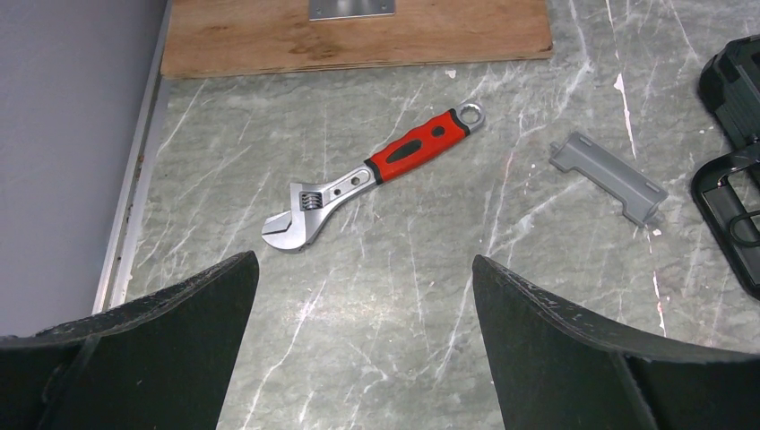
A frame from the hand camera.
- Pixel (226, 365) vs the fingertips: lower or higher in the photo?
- Pixel (226, 365) is lower in the photo.
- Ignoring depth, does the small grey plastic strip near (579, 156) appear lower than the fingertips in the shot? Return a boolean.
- False.
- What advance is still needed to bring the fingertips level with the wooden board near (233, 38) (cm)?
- 36.1cm more.
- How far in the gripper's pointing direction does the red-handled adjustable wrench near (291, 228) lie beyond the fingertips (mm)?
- About 146mm along the axis.
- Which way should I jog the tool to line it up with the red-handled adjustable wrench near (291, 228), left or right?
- Left, as far as I can tell.
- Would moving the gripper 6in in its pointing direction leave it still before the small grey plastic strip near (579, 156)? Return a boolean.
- true
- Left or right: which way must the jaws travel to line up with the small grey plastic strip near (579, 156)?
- Hmm, right.
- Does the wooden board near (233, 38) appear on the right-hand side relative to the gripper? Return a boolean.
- false
